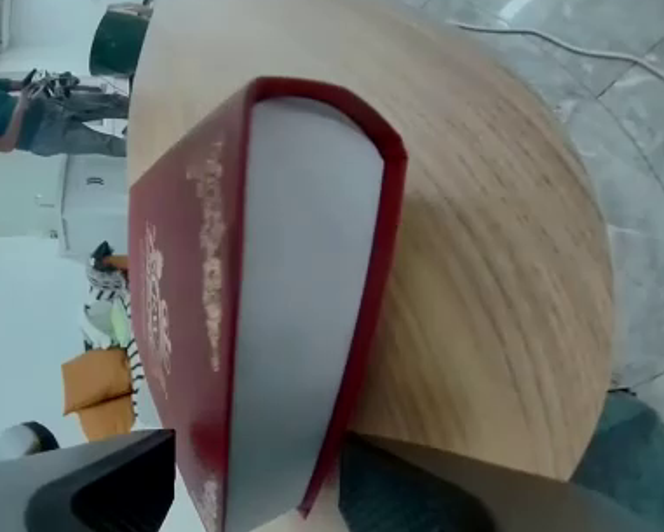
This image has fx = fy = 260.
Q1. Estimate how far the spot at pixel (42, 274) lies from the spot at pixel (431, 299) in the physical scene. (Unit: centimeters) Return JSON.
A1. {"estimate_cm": 234.1}

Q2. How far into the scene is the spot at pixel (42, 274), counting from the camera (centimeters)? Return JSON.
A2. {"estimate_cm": 117.1}

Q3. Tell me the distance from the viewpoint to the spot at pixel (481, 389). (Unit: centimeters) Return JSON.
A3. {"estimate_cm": 8.3}

